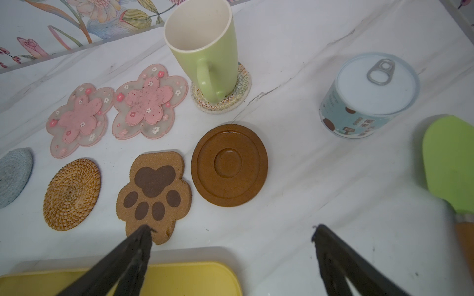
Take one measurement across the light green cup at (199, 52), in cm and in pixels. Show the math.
True size ≈ 7.5 cm
Edges: (174, 56), (237, 47)
Size in the image = √((237 - 174)² + (56 - 47)²) = 64 px
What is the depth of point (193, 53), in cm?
17.5
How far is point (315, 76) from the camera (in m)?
0.256
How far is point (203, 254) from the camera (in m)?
0.209
